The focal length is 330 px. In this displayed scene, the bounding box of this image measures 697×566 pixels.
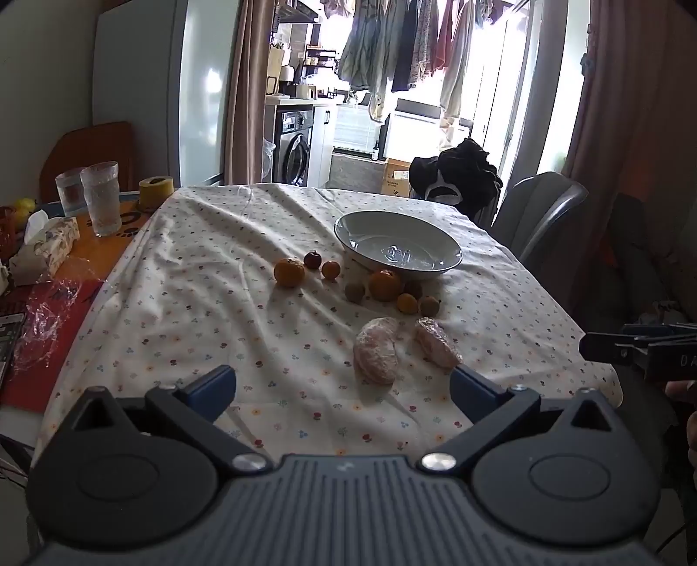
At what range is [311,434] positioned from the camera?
248mm

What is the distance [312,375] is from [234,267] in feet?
0.69

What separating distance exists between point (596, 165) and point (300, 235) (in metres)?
1.29

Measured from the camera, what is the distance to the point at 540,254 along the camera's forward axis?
97.0 centimetres

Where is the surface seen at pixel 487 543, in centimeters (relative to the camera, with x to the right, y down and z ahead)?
(2.3, 4.0, 3.6)

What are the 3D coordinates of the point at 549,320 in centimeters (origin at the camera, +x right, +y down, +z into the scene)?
(32.2, 4.7, 43.2)

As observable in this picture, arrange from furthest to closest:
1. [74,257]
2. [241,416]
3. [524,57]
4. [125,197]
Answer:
[524,57]
[125,197]
[74,257]
[241,416]

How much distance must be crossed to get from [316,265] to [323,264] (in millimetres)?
22

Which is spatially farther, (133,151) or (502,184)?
(502,184)

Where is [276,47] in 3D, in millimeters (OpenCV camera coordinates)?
(-397, -1439, 1492)

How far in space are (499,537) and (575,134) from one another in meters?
1.46

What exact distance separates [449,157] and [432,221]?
2.998 feet

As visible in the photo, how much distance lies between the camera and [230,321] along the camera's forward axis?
34.5 cm

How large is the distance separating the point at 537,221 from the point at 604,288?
56.5cm

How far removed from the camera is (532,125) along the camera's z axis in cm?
118.7

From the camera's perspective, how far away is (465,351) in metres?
0.36

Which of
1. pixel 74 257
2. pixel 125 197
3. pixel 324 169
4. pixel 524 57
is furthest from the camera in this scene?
pixel 324 169

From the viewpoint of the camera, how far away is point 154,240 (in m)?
0.45

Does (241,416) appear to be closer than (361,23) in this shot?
Yes

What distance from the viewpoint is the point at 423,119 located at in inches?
101.00

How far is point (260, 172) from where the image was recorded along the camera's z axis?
1.52 m

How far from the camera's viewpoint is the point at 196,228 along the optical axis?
0.52 metres

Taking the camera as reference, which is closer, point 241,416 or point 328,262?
point 241,416
